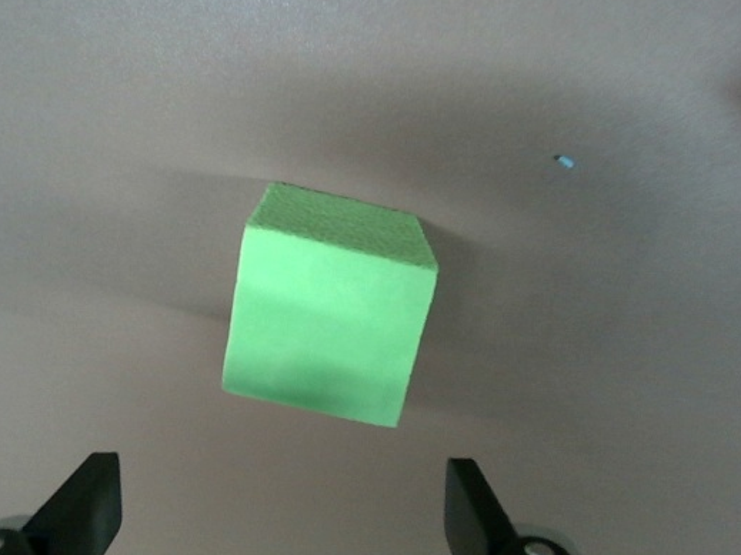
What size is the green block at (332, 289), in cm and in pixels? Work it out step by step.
True size ≈ 7.9 cm
Opposite edges: (306, 408), (353, 199)
Size in pixels = √((353 − 306)² + (408 − 199)²) = 214 px
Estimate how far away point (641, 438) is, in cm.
25.1
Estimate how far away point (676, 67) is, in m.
0.191
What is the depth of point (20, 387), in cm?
26.7
